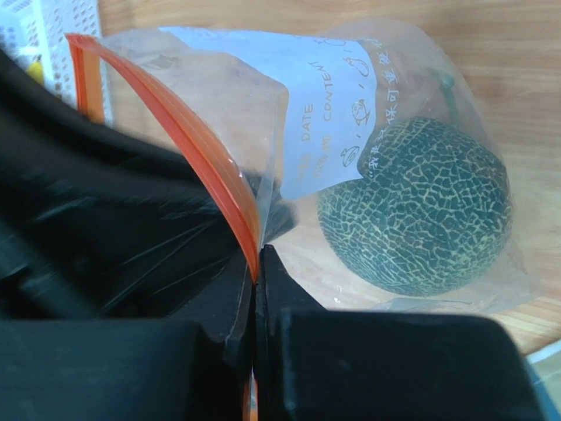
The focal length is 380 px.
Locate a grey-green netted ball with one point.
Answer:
[416,210]

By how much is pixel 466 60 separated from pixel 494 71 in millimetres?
21

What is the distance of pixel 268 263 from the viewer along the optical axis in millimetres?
120

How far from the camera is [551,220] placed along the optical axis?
28.3cm

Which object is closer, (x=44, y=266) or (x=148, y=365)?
(x=148, y=365)

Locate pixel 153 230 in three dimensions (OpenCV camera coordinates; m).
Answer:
(-0.043, 0.007, 0.125)

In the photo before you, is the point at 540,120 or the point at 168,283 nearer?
the point at 168,283

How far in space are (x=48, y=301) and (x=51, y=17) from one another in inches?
16.15

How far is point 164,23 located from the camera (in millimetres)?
424

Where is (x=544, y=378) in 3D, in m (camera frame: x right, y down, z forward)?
(0.187, 0.119, 0.279)

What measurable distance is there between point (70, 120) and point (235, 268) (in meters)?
0.072

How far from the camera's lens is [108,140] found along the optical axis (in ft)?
0.407

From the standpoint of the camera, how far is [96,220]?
0.111m

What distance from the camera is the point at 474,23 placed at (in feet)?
0.926

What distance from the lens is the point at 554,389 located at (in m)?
0.271

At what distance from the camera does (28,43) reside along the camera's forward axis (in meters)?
0.564

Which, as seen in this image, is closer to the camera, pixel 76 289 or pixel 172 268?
pixel 76 289

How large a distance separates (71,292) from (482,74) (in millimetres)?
303
